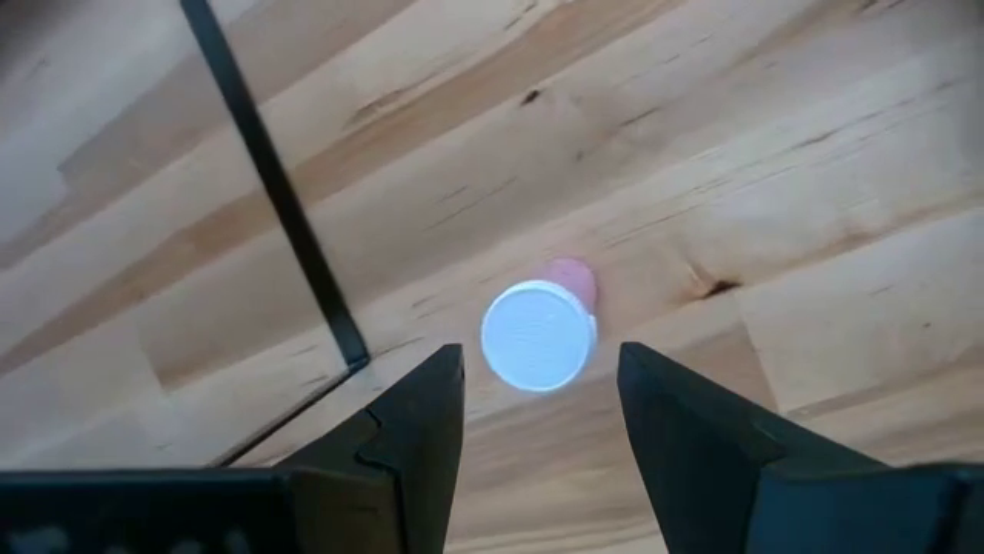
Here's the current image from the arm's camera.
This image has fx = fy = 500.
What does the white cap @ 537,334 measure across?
0.027m
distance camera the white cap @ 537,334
0.121m
